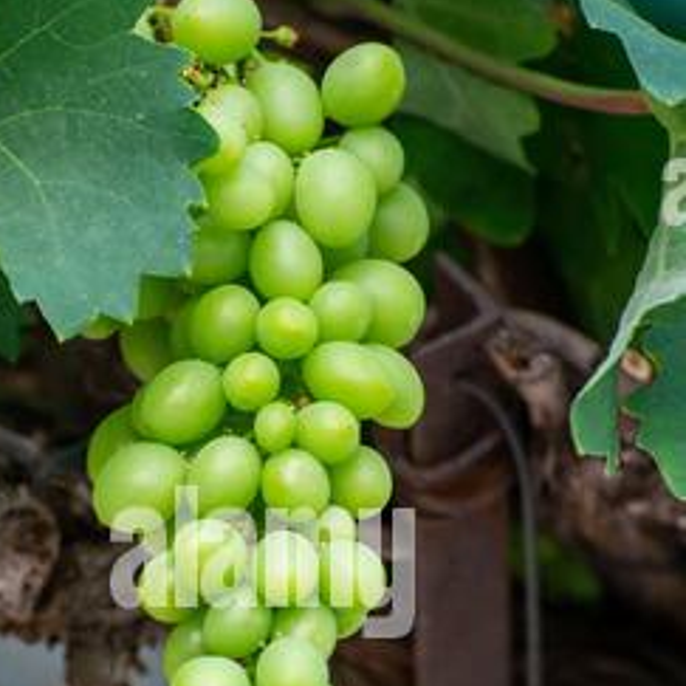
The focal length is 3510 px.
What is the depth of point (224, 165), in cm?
76.0
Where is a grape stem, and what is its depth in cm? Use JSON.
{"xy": [478, 57], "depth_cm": 89.1}
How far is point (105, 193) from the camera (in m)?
0.769
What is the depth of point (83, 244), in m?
0.764
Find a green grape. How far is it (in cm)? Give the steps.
Location: (334, 196)
Edges: (326, 151), (343, 244)
Span in the image = √((343 − 326)² + (244 − 151)²) = 95 px
Actual span ≈ 2.1 cm
Depth = focal length × actual span ÷ span in the image = 3510 × 2.1 ÷ 95 = 77.6 cm
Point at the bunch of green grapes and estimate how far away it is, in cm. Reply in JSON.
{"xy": [266, 436], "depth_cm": 75.2}
